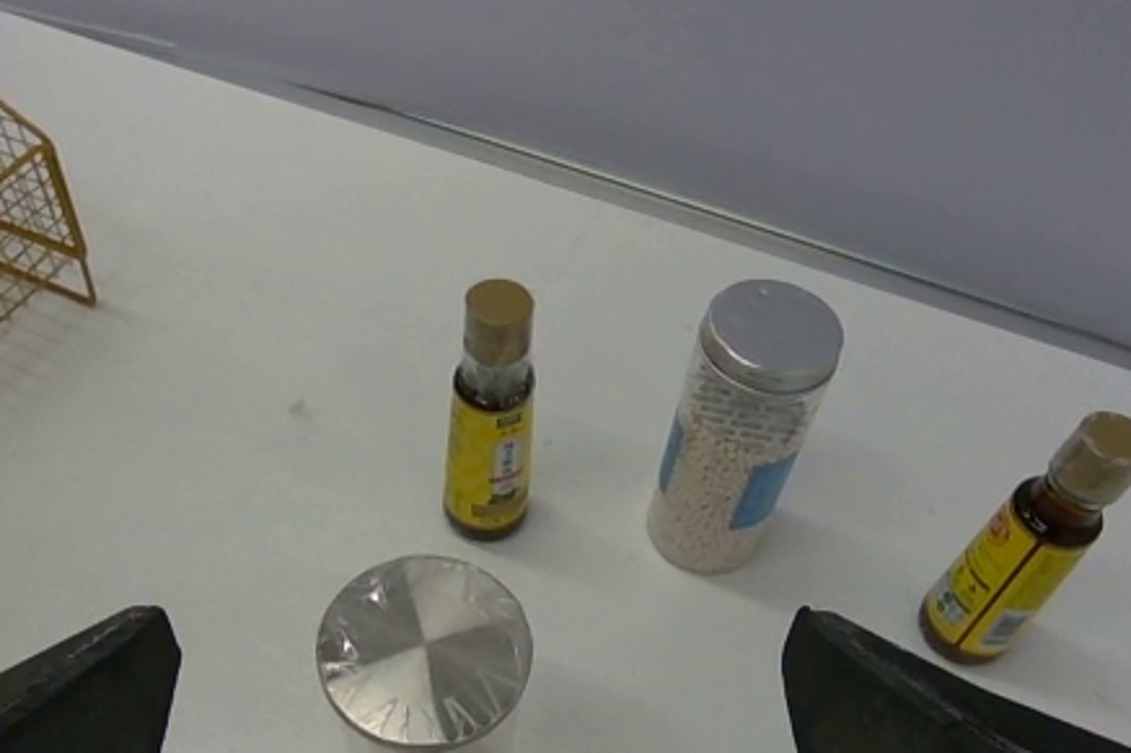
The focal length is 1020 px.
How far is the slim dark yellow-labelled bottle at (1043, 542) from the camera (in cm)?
40.1
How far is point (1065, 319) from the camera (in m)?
0.655
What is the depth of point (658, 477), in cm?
50.8
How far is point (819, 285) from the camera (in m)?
0.653
